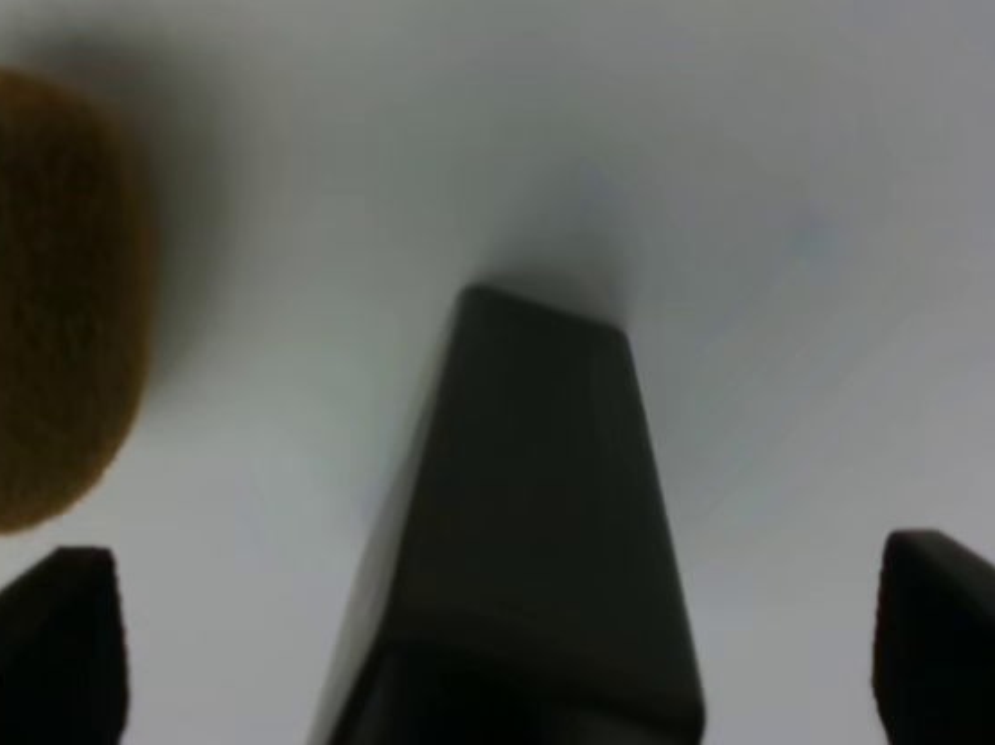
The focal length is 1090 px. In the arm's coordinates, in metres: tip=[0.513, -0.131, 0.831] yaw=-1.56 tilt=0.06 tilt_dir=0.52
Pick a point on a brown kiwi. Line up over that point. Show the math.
Brown kiwi: at (20, 252)
Where the gripper would land: (492, 590)
Error right in the picture ~ -0.067 m
Error up in the picture ~ 0.024 m
Picture right, in the arm's axes = (cos(yaw), sin(yaw)) = (cos(-1.56), sin(-1.56)) = (0.011, -1.000)
Picture up, in the arm's axes = (-sin(yaw), cos(yaw)) = (1.000, 0.011)
Move = error right * picture right + error up * picture up = -0.067 * (0.011, -1.000) + 0.024 * (1.000, 0.011) = (0.023, 0.067) m
New position = tip + move = (0.513, -0.131) + (0.023, 0.067) = (0.536, -0.064) m
Distance to move = sqrt(0.023**2 + 0.067**2) = 0.071 m
Lined up before moving (within 0.02 m)? 0.071 >= 0.02, so no
